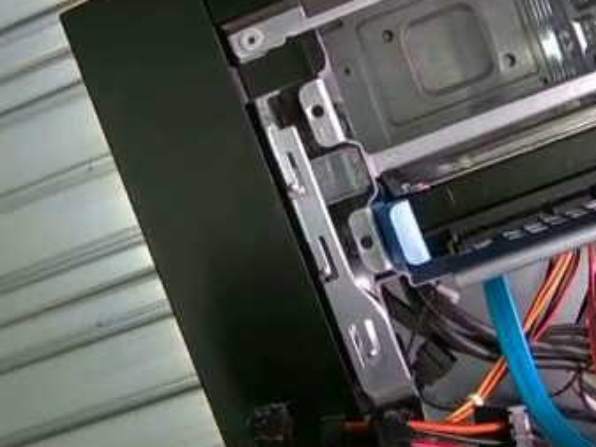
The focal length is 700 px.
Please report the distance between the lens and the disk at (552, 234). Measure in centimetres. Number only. 18.7
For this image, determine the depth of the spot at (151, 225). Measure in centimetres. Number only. 17.0
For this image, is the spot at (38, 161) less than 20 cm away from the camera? No.
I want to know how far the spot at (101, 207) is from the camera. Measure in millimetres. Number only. 348
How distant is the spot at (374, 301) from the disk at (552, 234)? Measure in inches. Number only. 2.1
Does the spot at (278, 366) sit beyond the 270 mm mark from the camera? No.
